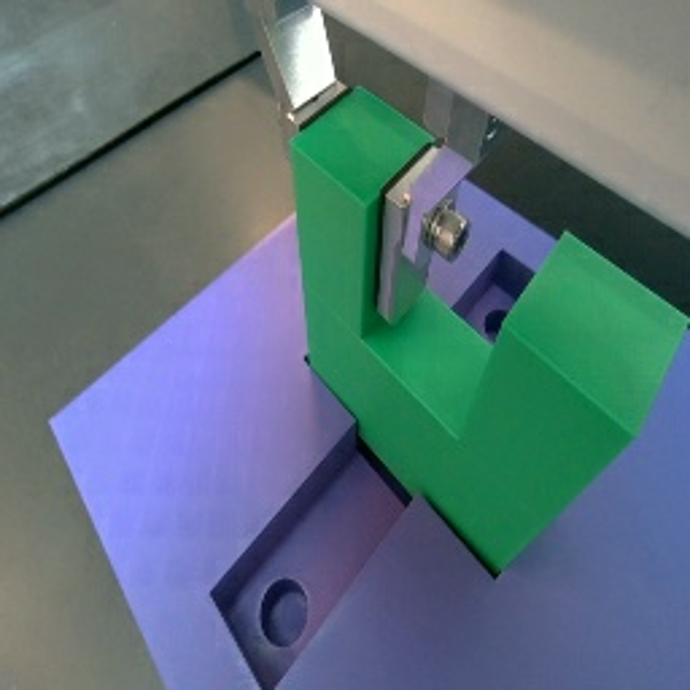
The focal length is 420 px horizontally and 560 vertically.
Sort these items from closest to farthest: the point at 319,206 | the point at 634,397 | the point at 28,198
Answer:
the point at 634,397
the point at 319,206
the point at 28,198

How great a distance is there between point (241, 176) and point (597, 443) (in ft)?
1.036

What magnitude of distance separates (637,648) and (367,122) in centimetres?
15.2

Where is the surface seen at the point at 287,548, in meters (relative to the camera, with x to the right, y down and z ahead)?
(-0.021, 0.064, 0.175)

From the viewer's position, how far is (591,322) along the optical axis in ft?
0.312

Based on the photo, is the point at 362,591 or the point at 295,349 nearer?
the point at 362,591

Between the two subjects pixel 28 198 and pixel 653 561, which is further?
pixel 28 198

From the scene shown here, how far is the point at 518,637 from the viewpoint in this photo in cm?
13.8

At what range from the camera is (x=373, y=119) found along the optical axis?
5.05 inches

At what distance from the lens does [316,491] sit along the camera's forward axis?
180mm

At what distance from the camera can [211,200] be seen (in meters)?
0.337

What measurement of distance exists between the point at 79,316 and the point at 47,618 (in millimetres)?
148

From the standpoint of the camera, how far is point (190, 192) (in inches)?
13.52

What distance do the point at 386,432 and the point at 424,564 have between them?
0.130ft

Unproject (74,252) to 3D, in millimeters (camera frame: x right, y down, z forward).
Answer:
(-201, -53, 319)

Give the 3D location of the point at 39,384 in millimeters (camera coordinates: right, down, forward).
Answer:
(-189, 19, 264)

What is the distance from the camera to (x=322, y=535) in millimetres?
177

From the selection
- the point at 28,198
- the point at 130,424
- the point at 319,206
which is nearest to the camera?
the point at 319,206

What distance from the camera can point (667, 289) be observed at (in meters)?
0.264

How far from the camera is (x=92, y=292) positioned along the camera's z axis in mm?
298

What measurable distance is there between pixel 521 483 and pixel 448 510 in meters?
0.047

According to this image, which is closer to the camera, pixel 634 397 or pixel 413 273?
pixel 634 397

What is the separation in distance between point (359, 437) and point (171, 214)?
0.738 ft
